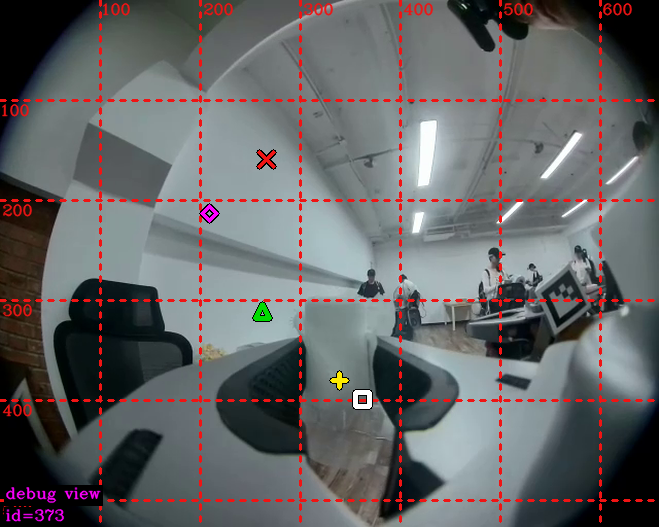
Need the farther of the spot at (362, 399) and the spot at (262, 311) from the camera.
spot at (262, 311)
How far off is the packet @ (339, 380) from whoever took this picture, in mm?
91
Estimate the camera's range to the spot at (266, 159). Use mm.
1081
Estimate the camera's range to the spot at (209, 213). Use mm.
680
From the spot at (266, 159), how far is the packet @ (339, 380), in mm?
1464
